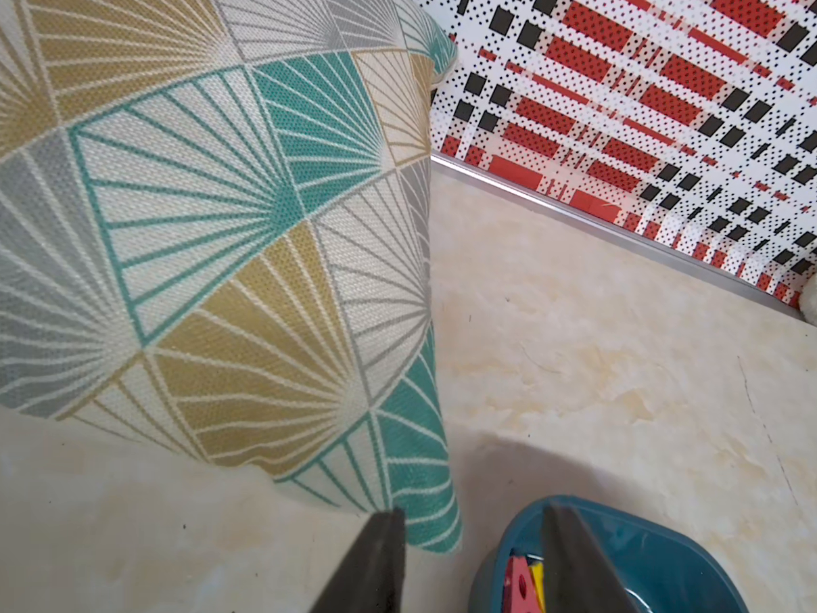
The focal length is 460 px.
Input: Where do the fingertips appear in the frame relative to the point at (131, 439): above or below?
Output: In the frame, the fingertips are below the point at (131, 439).
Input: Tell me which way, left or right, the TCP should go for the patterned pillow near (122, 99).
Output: For the patterned pillow, it's left.
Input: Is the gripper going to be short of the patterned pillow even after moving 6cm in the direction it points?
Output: yes
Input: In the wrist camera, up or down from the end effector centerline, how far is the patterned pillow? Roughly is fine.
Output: I'd say 7cm up.
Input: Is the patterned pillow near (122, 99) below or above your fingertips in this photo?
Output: In the photo, the patterned pillow near (122, 99) is above the fingertips.
